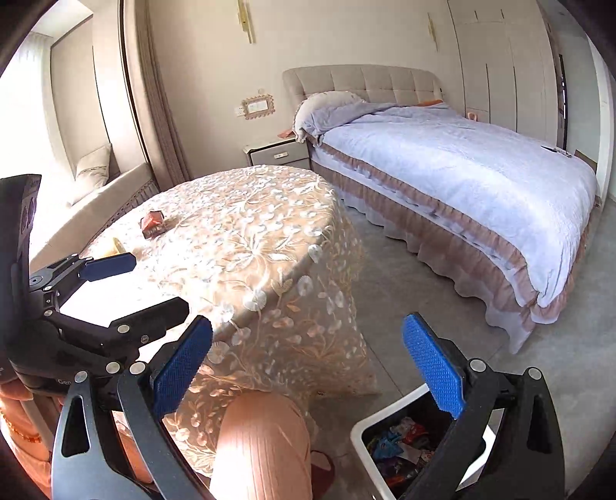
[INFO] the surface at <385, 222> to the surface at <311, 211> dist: 888 mm
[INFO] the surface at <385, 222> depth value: 1162 mm
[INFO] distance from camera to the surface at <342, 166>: 1370 mm
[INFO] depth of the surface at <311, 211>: 371 mm
